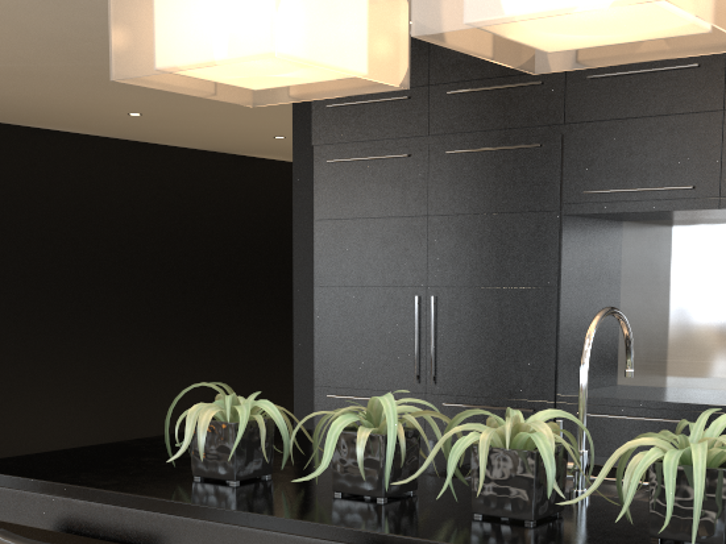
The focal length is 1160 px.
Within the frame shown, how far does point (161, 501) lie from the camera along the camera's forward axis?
251 centimetres

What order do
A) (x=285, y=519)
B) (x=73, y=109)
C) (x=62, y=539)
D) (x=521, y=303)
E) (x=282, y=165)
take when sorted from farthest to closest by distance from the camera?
1. (x=282, y=165)
2. (x=73, y=109)
3. (x=521, y=303)
4. (x=62, y=539)
5. (x=285, y=519)

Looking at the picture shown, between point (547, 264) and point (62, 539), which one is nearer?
point (62, 539)

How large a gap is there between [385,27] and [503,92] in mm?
2572

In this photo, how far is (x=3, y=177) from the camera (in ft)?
29.4

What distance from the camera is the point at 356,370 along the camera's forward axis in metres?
6.03

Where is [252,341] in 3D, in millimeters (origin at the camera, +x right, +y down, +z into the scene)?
(-1071, 675, 11273)

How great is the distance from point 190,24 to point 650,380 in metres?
3.67

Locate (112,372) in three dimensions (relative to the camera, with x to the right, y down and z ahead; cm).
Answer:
(-212, 84, 980)

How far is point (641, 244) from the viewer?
232 inches

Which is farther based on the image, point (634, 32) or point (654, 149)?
point (654, 149)

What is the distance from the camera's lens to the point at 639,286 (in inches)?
231

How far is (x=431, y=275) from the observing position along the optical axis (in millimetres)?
5775

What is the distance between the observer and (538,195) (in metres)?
5.45

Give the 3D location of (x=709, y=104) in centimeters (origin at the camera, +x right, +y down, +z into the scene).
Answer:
(143, -68, 500)

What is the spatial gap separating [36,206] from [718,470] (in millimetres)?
7891

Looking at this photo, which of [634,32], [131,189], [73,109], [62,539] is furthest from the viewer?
[131,189]

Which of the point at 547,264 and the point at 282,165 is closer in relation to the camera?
the point at 547,264

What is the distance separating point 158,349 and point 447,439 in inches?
318

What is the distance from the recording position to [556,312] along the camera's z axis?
17.7 feet

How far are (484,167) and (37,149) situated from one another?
4787 mm

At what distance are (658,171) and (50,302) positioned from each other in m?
5.65

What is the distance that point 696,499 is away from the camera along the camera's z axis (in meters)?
2.00
